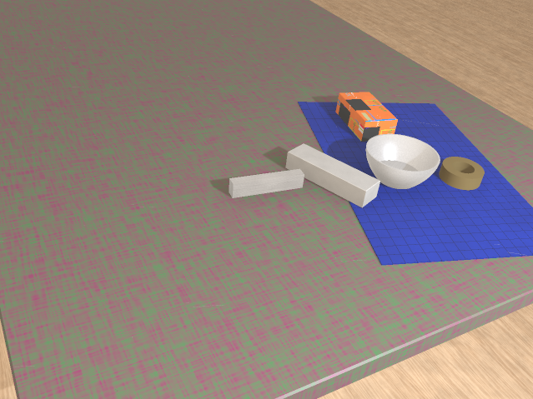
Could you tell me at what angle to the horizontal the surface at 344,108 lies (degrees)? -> 90
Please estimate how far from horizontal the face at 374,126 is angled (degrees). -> 90
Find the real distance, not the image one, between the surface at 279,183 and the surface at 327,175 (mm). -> 64
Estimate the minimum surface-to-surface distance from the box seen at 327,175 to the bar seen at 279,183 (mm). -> 12
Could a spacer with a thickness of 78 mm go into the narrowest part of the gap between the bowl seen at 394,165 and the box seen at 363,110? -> Nope.
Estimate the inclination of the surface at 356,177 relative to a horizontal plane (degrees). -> 0
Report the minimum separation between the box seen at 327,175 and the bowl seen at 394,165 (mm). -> 17
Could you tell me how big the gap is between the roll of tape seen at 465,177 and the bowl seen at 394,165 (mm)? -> 23
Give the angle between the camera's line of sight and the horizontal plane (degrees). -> 35
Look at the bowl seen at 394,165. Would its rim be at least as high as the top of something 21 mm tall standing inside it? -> Yep.
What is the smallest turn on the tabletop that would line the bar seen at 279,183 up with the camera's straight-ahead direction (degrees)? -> 64
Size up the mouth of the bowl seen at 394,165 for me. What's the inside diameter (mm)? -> 98
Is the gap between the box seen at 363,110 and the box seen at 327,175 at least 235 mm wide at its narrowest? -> Nope.
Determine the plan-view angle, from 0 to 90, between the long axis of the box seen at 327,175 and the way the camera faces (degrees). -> 53
